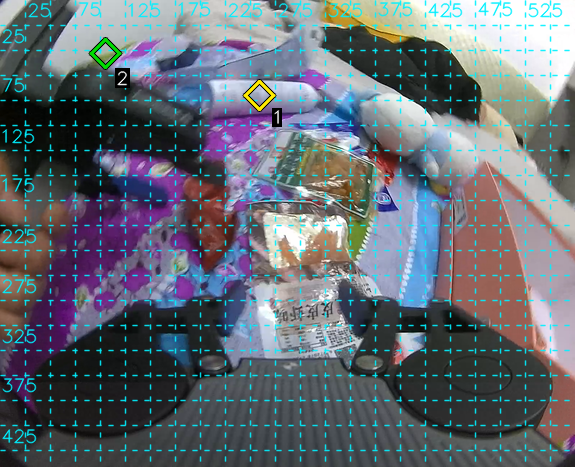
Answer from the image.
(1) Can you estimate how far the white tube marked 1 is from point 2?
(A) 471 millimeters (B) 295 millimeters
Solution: (A)
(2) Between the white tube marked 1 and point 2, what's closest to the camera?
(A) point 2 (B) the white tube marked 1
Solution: (B)
